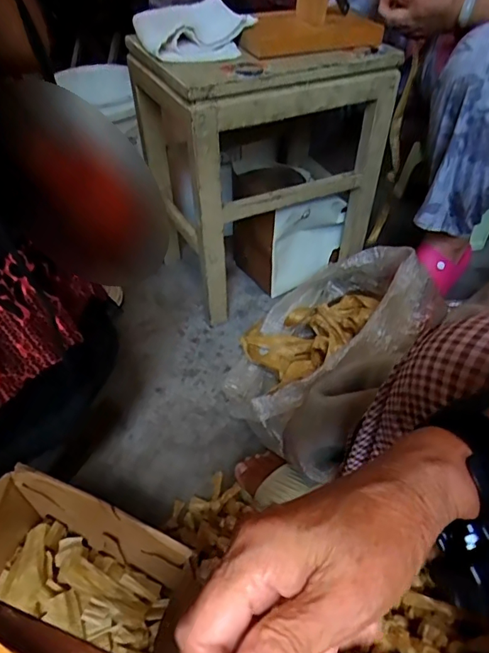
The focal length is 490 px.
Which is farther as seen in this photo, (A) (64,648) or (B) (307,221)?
(B) (307,221)

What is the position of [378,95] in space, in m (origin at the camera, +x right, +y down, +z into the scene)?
(0.206, -0.354, 0.744)

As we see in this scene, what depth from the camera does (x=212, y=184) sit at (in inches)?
28.24

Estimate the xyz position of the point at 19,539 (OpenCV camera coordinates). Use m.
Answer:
(-0.240, 0.227, 0.519)

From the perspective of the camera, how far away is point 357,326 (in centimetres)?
79.3

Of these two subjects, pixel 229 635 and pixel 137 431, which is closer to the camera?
pixel 229 635

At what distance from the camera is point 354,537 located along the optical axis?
0.19 m

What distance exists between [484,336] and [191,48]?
0.60 metres

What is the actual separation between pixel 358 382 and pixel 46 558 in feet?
1.38

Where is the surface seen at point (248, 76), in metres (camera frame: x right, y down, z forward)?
(0.005, -0.325, 0.632)

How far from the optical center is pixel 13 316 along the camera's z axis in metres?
0.43

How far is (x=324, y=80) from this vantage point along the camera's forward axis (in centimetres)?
68.9

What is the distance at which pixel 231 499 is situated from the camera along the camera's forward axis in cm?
69.4

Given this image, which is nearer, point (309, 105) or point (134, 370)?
point (309, 105)

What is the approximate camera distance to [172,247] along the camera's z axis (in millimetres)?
1044

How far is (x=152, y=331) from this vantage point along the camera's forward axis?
0.94 meters

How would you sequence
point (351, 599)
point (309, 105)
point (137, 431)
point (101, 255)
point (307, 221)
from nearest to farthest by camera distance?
point (351, 599), point (309, 105), point (137, 431), point (307, 221), point (101, 255)

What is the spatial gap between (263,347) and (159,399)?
0.672 feet

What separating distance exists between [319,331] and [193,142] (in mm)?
364

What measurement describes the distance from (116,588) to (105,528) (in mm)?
69

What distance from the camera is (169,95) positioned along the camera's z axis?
0.67 metres

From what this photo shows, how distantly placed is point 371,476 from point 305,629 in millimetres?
66

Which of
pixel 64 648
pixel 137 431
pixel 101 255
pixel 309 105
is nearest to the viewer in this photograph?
pixel 64 648
